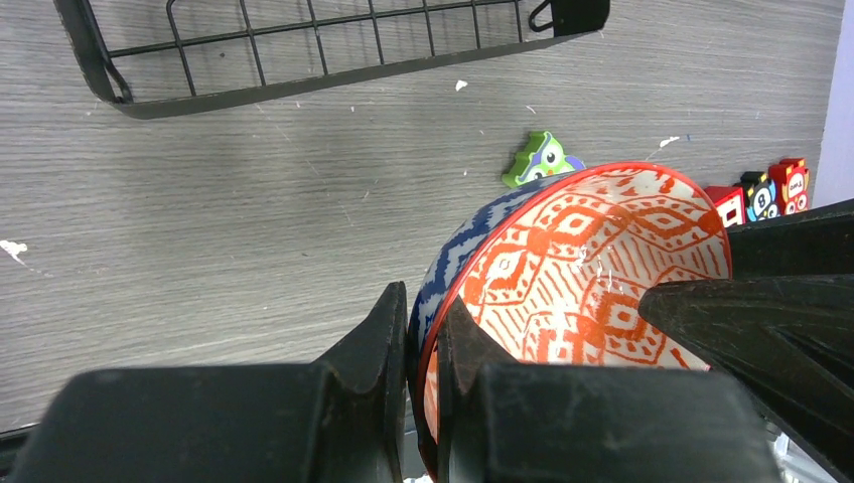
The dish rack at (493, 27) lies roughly 0.247m from the fingertips.
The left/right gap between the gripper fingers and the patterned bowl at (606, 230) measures 0.070m right.
